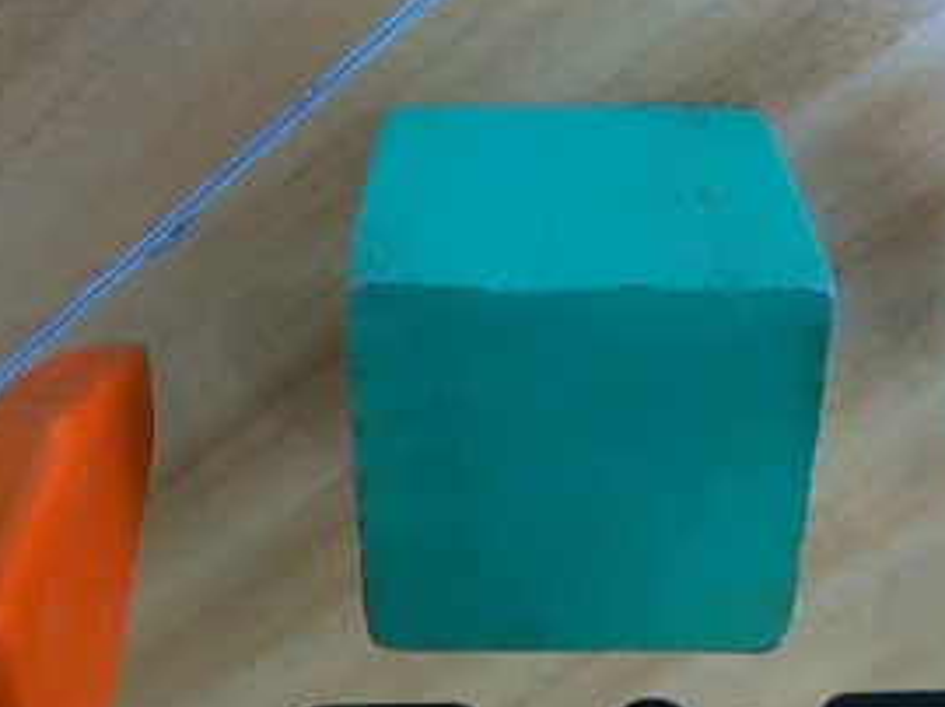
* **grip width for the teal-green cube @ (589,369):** 0.041 meters
